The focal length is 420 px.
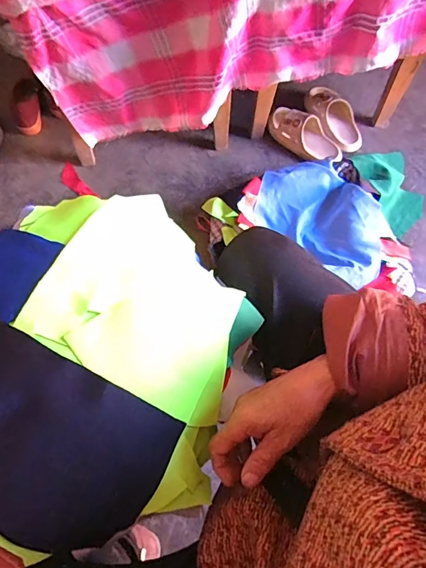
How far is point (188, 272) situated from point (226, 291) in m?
0.047

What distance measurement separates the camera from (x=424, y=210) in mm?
1035

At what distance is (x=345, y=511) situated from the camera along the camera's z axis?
239mm

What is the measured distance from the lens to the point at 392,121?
115.4 centimetres

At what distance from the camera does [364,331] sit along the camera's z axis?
1.217 feet

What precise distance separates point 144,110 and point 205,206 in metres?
0.244

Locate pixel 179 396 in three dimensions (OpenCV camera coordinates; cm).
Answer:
(-3.1, 10.4, 38.5)

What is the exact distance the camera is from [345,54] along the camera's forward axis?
75.6 centimetres

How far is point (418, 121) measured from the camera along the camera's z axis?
1.154 m

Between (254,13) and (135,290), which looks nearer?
(135,290)

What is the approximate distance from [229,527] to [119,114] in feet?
2.686

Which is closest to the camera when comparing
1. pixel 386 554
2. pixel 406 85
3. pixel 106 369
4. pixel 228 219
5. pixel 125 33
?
pixel 386 554

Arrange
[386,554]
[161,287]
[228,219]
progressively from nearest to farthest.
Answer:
1. [386,554]
2. [161,287]
3. [228,219]

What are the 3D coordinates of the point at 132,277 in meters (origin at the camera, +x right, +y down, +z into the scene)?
(-0.077, -0.006, 0.394)

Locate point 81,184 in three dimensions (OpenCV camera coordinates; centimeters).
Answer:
(-32.7, -24.8, 103.6)

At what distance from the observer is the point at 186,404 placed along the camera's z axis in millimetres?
388

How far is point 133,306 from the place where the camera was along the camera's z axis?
15.20 inches

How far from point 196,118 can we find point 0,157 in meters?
0.565

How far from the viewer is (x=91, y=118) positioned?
0.911m

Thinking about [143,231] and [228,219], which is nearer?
[143,231]

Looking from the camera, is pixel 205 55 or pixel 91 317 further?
pixel 205 55

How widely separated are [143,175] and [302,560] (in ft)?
3.111

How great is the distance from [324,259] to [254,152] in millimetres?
362
